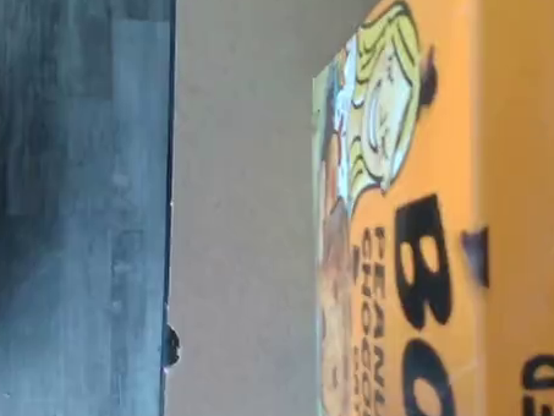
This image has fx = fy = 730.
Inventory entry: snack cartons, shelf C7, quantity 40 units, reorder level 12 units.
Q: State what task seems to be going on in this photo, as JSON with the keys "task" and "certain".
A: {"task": "handling or approaching a packaged food box", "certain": false}
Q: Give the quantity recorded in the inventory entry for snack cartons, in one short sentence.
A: The recorded quantity is 40 units.
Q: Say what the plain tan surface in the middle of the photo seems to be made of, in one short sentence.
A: It seems to be made of cardboard.
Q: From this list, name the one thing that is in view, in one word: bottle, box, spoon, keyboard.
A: Box
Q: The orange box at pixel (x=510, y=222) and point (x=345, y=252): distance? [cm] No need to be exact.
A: 8 cm.
